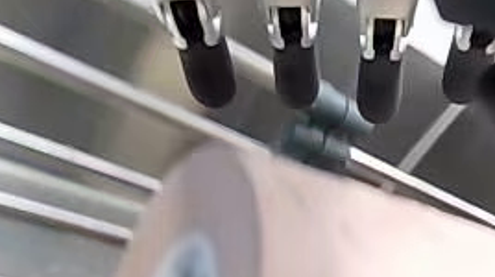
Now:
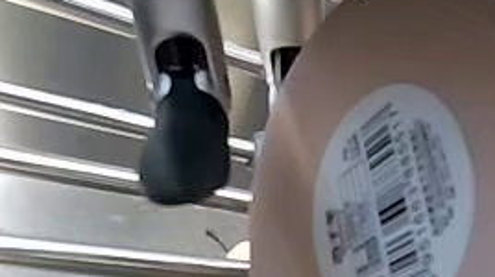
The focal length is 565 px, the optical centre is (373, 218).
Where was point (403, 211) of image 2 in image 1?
moved
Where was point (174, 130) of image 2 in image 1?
moved
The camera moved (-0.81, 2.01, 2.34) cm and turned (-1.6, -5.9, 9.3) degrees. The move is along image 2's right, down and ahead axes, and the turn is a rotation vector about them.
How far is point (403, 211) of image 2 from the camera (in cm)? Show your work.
In image 1: it moved, so can't triangulate
Estimated depth ≈ 8.6 cm
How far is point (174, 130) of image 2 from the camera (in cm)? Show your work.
In image 1: it moved, so can't triangulate
Estimated depth ≈ 11.7 cm
